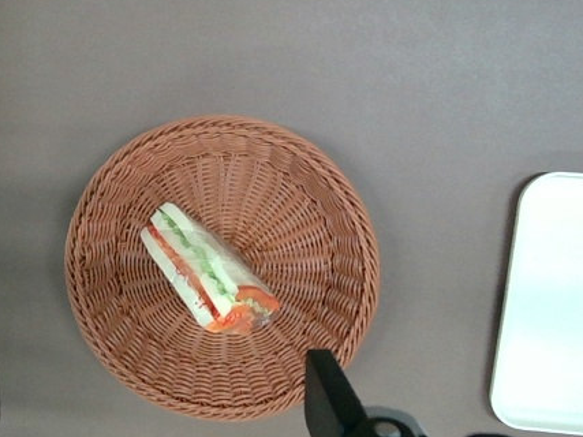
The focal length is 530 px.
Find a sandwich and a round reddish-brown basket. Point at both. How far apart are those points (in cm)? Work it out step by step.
Sandwich: pixel (206, 271), depth ≈ 44.0 cm
Round reddish-brown basket: pixel (309, 232), depth ≈ 51.9 cm
Offset in the image plane ≈ 10.2 cm
Depth offset = 51.9 − 44.0 = 7.9 cm
Straight-line distance = √(offset in the image plane² + depth offset²) = √(10.2² + 7.9²) = 12.9 cm
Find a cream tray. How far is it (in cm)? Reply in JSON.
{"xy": [582, 301], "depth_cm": 51.6}
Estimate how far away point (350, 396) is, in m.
0.119
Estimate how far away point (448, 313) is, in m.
0.533
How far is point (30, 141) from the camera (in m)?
0.545
